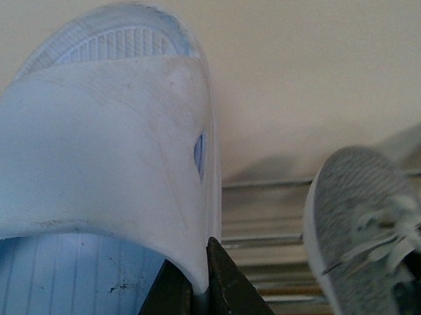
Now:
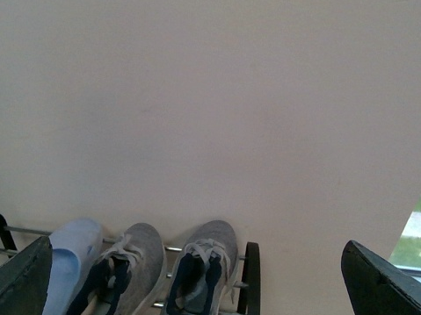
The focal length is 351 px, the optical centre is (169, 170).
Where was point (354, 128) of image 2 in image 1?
out of view
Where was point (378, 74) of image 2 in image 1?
out of view
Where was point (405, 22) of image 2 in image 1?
out of view
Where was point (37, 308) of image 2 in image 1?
on the gripper
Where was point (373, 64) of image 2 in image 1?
out of view
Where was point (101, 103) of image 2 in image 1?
out of view
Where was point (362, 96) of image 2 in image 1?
out of view
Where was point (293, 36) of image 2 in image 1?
out of view
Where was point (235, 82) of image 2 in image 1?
out of view
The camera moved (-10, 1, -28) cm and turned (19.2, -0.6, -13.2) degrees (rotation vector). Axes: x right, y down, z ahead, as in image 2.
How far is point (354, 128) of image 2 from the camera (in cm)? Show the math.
In image 1: out of view, so can't triangulate
Estimated depth ≈ 48.7 cm
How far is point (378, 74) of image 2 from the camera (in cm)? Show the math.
In image 1: out of view, so can't triangulate
Estimated depth ≈ 44.8 cm
